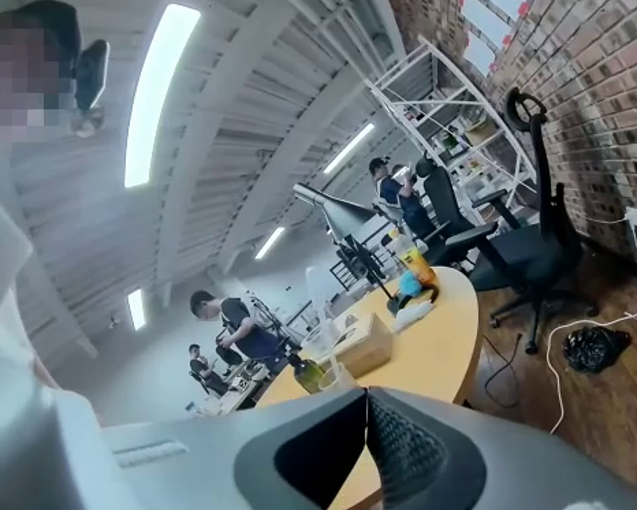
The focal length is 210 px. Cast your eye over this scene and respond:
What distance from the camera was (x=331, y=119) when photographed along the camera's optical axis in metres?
2.886

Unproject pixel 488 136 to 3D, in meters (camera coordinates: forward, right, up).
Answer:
(1.128, 1.195, 0.960)

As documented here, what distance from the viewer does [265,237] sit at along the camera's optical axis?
492.5cm

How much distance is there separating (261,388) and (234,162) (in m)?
2.934

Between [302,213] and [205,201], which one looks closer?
[205,201]

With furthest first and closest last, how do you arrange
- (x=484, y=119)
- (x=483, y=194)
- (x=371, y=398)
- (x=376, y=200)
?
(x=376, y=200) → (x=483, y=194) → (x=484, y=119) → (x=371, y=398)

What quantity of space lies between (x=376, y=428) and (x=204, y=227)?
428.3 cm

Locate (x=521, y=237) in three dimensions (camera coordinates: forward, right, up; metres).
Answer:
(0.747, 1.024, 0.135)

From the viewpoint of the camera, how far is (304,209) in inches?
182.93

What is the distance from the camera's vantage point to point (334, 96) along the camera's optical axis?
106.08 inches

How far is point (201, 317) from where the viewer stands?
1.694 m

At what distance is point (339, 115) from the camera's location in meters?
3.207

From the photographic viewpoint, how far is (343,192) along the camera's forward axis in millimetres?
4350

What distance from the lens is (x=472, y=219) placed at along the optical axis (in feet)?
4.596

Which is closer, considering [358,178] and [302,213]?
[358,178]

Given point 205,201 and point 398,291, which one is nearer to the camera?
point 398,291

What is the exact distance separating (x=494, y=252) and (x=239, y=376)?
1720 millimetres

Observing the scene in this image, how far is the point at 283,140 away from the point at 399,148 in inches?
92.83

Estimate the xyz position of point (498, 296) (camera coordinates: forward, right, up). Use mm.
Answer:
(1123, 1304, -268)

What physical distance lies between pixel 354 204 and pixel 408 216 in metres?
1.892

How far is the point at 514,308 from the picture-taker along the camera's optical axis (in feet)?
2.811

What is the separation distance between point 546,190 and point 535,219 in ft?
4.746

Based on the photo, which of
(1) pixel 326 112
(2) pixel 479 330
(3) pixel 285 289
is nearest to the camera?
(2) pixel 479 330
